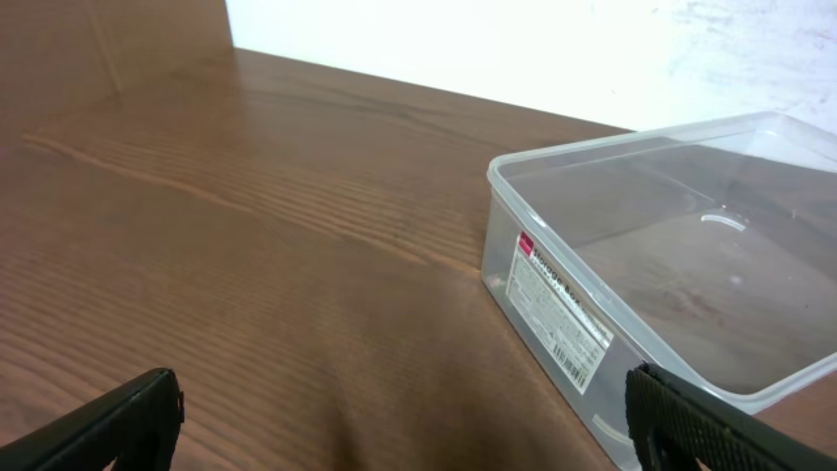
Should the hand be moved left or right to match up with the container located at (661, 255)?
Right.

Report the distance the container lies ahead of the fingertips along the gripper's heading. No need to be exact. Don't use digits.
Twenty-six centimetres.

